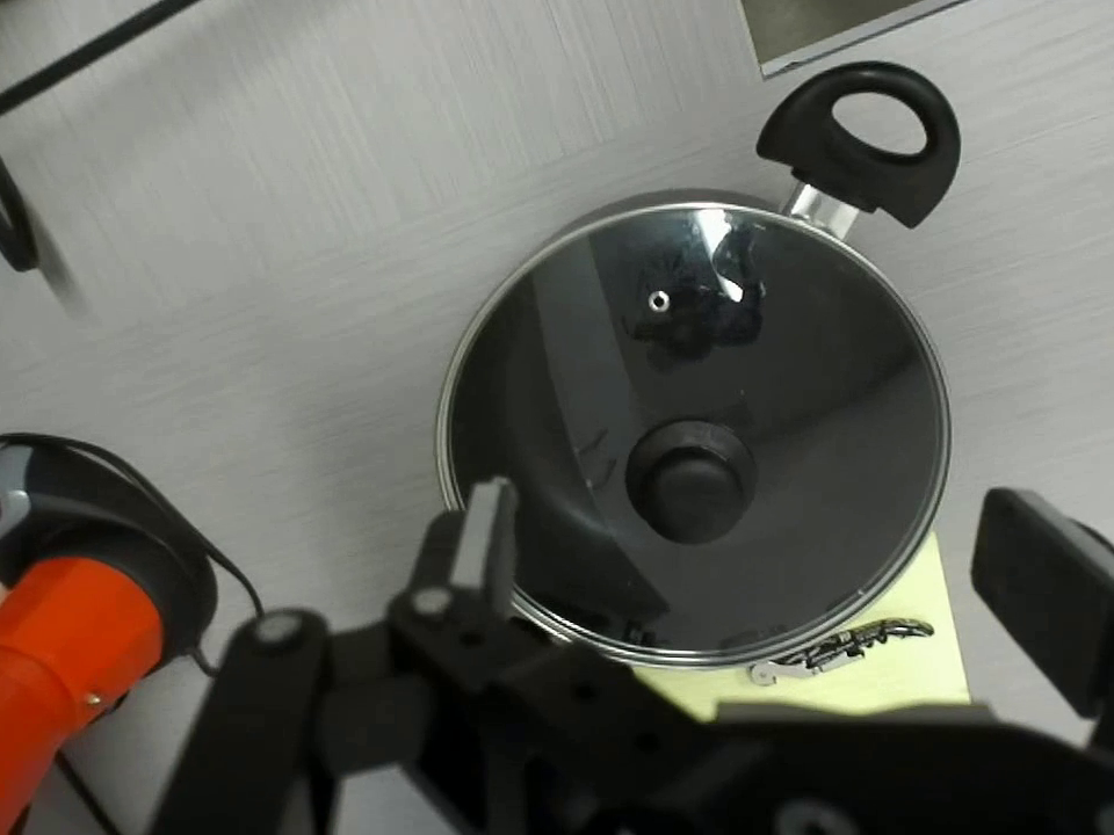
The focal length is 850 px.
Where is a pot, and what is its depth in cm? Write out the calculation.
Location: (696, 390)
Opposite edges: (633, 199), (876, 596)
Size in the image = √((876 − 633)² + (596 − 199)²) = 465 px
Real size ≈ 23.5 cm
Depth = focal length × real size ÷ size in the image = 850 × 23.5 ÷ 465 = 43.0 cm
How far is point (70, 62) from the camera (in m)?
0.488
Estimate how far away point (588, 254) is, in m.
0.400
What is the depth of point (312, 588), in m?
0.611
